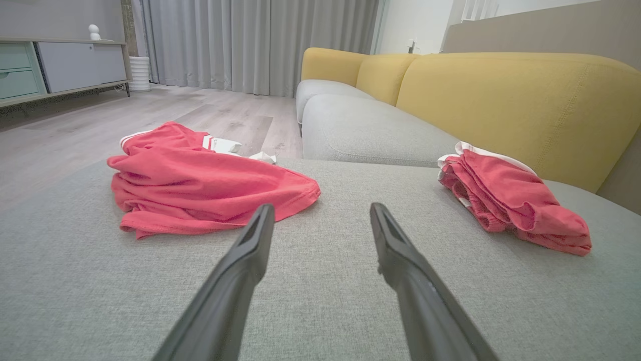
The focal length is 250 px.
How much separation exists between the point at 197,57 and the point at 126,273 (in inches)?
152.17

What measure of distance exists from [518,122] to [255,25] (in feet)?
11.135

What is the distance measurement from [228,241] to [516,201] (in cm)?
32.8

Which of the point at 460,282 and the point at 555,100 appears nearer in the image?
the point at 460,282

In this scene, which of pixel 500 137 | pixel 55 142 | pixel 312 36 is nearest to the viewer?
pixel 500 137

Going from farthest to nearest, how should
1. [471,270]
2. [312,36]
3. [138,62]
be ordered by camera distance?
[312,36], [138,62], [471,270]

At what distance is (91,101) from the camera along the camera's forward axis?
2.091 metres

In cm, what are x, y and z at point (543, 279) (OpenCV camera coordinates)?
(22.5, 8.8, 23.8)

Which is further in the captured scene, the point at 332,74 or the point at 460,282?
the point at 332,74

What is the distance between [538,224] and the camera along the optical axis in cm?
25.2

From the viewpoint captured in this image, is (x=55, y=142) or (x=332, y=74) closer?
(x=55, y=142)

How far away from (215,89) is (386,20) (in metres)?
2.409

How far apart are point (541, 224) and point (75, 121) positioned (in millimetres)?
2372

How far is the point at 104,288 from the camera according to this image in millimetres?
180

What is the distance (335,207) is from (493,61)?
3.228ft

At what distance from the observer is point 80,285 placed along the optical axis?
17.8cm

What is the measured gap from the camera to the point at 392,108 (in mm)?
1341

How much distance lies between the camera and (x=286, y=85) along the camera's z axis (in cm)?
350.6

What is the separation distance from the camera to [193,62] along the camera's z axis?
3.247 metres

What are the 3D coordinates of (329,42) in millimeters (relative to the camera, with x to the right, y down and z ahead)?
(122, -2029, 3304)

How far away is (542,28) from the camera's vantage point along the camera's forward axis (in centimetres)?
98.2

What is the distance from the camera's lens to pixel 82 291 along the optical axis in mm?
175

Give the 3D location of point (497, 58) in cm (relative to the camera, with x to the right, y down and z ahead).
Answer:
(65.1, -49.0, 87.5)
